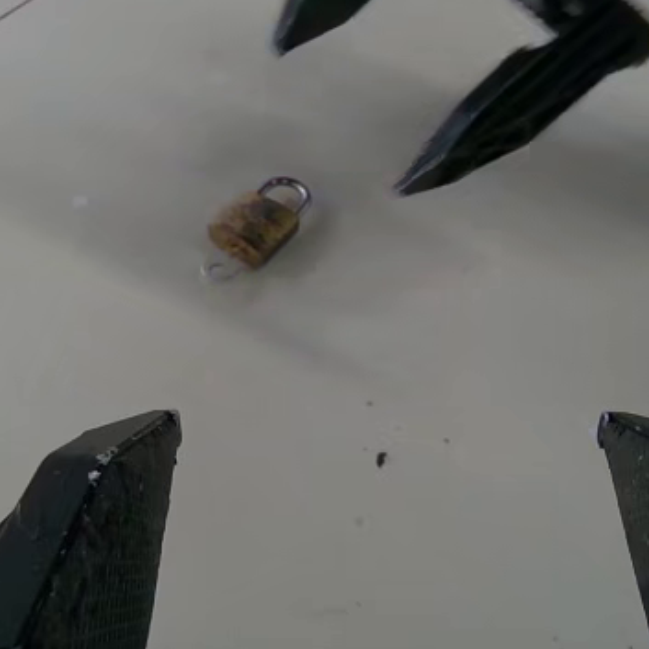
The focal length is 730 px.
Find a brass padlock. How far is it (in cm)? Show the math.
Position in the image: (256, 225)
Edge pixels: (230, 205), (276, 251)
Size in pixels = sqrt((276 - 230)**2 + (251 - 205)**2) = 65 px
Physical size ~ 2.2 cm
Distance = focal length * physical size / size in pixels = 730 * 2.2 / 65 = 24.7 cm
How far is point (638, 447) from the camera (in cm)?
9.3
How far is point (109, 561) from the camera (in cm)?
7.3
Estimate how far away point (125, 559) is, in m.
0.078
